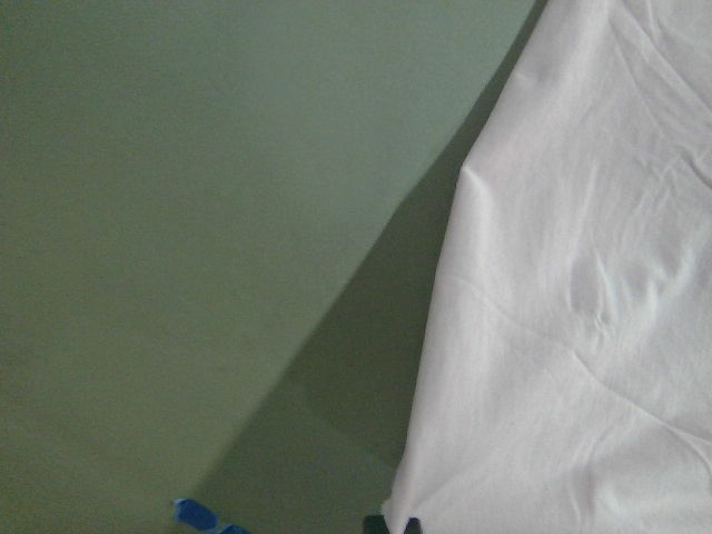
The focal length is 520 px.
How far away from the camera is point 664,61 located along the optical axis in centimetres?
29.0

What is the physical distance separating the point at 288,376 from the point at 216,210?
0.094 meters

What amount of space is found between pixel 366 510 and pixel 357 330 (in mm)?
96

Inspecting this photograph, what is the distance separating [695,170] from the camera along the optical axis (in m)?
0.291

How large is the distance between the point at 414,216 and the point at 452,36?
0.100 m

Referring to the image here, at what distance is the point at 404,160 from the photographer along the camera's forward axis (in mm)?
277

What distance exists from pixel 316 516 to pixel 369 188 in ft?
0.582

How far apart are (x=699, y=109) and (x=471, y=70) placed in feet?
0.438

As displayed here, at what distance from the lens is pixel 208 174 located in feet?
0.879

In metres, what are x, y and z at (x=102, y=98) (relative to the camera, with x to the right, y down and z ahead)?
(-0.129, -0.088, 0.264)

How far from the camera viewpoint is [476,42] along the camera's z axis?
0.281 meters

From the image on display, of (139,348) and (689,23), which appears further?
(689,23)

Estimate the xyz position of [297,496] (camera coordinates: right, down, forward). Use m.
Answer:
(-0.031, 0.121, 0.275)

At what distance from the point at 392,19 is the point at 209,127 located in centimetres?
11.2

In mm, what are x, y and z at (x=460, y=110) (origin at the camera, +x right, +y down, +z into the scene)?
(56, -86, 280)

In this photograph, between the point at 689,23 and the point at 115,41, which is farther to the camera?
the point at 689,23

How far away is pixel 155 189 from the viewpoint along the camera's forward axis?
0.266 meters

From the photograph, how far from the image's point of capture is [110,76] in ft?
0.865

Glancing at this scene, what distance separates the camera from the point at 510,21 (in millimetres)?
282

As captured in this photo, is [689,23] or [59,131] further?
[689,23]

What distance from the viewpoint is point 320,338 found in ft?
0.897
